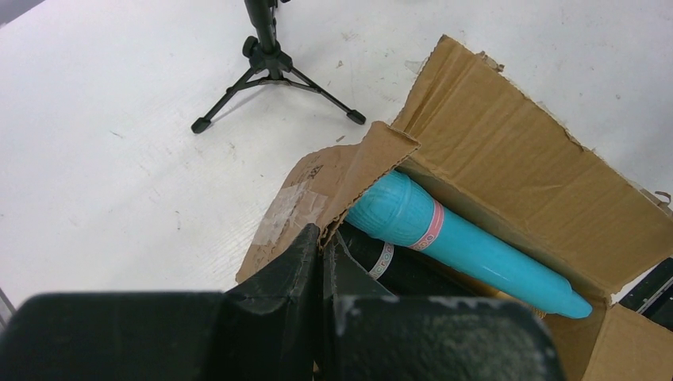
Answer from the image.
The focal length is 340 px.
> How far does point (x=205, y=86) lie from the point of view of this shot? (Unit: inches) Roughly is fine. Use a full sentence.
The camera is separated from point (x=205, y=86) by 16 inches.
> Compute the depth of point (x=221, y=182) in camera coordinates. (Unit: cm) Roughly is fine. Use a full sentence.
In camera coordinates, point (x=221, y=182) has a depth of 39 centimeters.
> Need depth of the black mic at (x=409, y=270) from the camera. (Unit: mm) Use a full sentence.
The camera sees the black mic at (x=409, y=270) at a depth of 241 millimeters.
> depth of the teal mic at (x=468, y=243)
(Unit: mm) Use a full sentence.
The teal mic at (x=468, y=243) sits 226 millimeters from the camera.
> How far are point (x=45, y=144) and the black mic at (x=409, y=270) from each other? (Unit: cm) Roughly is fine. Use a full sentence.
The segment joining point (x=45, y=144) and the black mic at (x=409, y=270) has a length of 42 centimeters.
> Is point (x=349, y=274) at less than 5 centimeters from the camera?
No
